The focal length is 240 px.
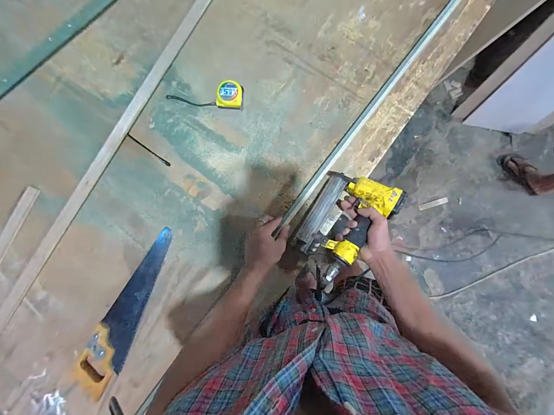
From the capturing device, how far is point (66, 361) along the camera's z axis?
2.009ft

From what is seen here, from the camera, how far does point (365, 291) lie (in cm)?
61.2

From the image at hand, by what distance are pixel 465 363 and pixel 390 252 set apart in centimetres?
19.3

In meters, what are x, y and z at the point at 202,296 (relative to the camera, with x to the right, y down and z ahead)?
(-0.185, 0.221, 0.606)

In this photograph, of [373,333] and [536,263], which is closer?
[373,333]

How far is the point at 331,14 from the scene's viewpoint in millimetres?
658

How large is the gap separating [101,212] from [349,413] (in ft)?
2.265

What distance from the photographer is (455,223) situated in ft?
4.462

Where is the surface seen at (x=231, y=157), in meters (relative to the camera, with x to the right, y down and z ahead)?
(-0.118, -0.129, 0.632)

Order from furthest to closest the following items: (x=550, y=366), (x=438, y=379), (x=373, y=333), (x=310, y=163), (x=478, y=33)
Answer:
1. (x=550, y=366)
2. (x=478, y=33)
3. (x=310, y=163)
4. (x=373, y=333)
5. (x=438, y=379)

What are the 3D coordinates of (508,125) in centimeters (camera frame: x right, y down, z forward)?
(129.3, -45.8, 136.7)

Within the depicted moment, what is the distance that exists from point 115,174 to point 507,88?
5.829ft

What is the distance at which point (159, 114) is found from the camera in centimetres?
64.8

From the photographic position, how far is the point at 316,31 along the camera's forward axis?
25.61 inches

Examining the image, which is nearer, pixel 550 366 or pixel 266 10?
pixel 266 10

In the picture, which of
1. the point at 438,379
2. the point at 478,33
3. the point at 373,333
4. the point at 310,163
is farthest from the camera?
the point at 478,33

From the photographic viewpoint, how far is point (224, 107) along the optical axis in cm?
61.8

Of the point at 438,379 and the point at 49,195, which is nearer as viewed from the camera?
the point at 438,379

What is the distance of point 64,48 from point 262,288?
841 mm

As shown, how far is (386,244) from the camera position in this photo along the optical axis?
483 millimetres

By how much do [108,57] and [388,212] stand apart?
0.826 meters

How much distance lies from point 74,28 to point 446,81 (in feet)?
5.692

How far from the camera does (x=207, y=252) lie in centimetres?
60.9
